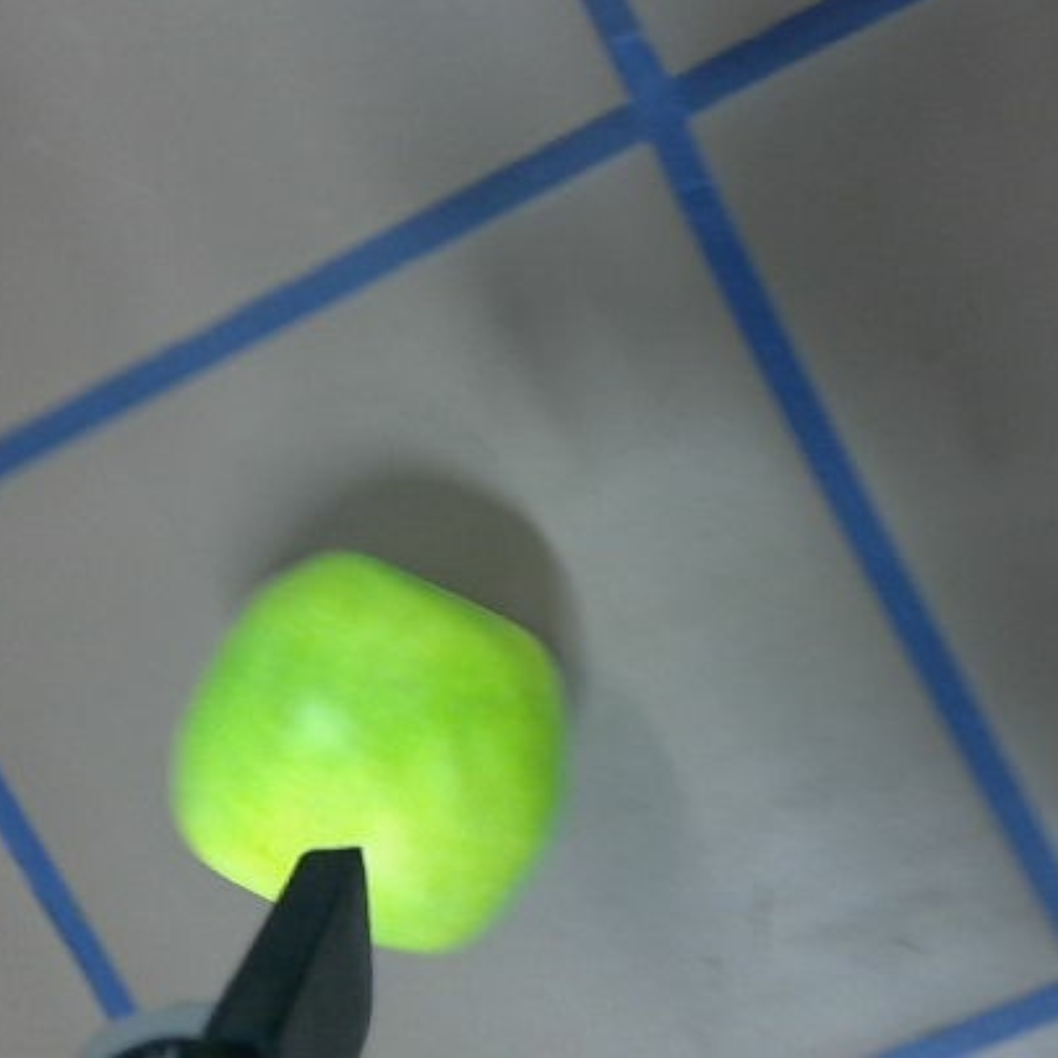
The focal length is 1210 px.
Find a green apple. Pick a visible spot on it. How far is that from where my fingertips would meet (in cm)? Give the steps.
Where the fingertips would meet: pixel (728, 871), depth: about 16.0 cm
Green apple: pixel (371, 712), depth: about 23.9 cm
Forward = object depth - fingertip depth = 23.9 - 16.0 = 7.9 cm
Right of the fingertips: about -6.4 cm
Down from the fingertips: about -0.3 cm
Straight-line distance = sqrt(forward^2 + right^2 + down^2) = sqrt(7.9^2 + (-6.4)^2 + (-0.3)^2) = 10.2 cm
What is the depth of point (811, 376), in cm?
25.9
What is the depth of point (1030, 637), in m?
0.266
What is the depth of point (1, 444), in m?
0.279
